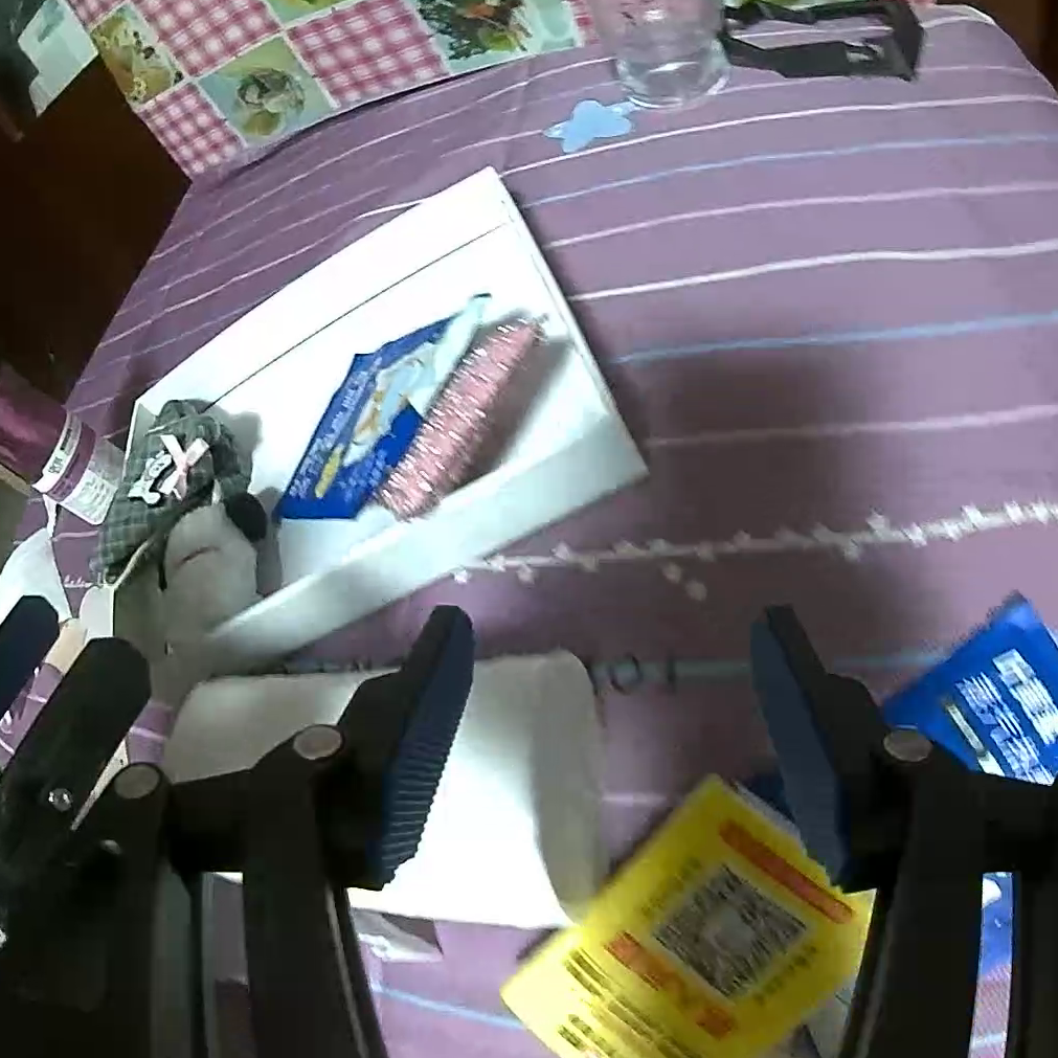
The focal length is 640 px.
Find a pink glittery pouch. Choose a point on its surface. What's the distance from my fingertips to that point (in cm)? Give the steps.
Where the fingertips would meet: at (613, 636), depth ≈ 12.9 cm
Pink glittery pouch: at (445, 446), depth ≈ 20.0 cm
Forward = object depth - fingertip depth = 20.0 - 12.9 = 7.1 cm
Right of the fingertips ≈ -5.3 cm
Down from the fingertips ≈ -4.1 cm
Straight-line distance = √(forward² + right² + down²) = √(7.1² + (-5.3)² + (-4.1)²) = 9.8 cm
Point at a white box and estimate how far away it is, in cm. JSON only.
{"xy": [276, 366], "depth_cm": 34.6}
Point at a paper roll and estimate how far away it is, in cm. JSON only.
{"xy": [514, 848], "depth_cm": 13.0}
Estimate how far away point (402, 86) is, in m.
0.497
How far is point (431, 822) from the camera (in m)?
0.137
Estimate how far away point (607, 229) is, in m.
0.316
